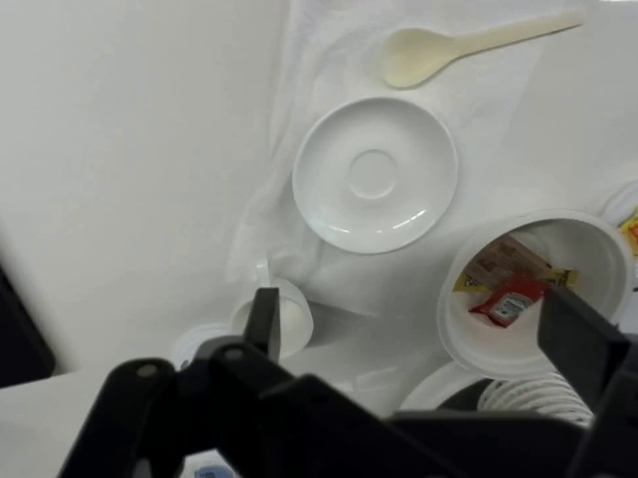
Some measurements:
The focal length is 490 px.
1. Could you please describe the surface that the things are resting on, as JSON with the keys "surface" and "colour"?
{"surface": "flat tabletop, partly covered by a cloth or sheet", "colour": "white"}
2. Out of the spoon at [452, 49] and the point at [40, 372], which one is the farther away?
point at [40, 372]
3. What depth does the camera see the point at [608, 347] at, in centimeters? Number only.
12.5
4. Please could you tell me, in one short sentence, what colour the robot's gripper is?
The gripper is black.
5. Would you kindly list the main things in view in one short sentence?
There is a spoon, a saucer-like plate, a cup, a deep bowl holding some small packets, and parts of a black gripper.
